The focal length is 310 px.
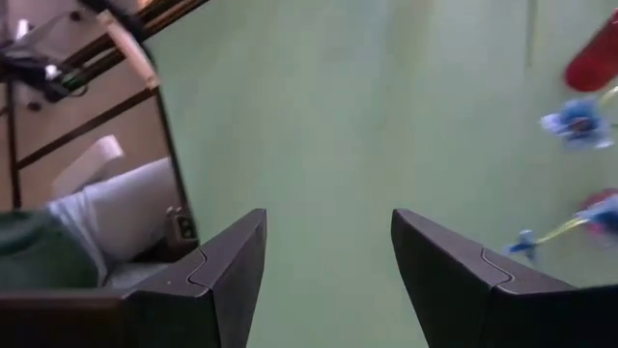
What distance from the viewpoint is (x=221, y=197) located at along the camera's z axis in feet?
1.772

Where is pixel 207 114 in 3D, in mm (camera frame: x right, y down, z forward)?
(-187, -106, 587)

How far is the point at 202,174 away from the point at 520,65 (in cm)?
52.8

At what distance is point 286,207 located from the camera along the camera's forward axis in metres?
0.499

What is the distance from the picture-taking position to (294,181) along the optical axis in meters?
0.504

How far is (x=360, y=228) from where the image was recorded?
45.7 cm

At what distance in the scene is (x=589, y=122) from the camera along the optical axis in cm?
18.7

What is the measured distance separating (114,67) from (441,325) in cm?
82.3

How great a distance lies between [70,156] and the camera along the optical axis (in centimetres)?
192.8

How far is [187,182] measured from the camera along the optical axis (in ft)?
1.870

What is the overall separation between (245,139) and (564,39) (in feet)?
1.616

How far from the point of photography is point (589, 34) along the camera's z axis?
415 mm

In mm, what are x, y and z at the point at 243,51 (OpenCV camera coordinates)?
(-119, -226, 591)

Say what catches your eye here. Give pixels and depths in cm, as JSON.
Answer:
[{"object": "red vase", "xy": [598, 58], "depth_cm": 34.9}]

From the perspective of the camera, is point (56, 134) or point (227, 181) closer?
point (227, 181)

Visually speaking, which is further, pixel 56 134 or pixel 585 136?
pixel 56 134

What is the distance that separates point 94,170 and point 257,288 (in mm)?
980

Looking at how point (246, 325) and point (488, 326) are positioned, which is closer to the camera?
point (488, 326)
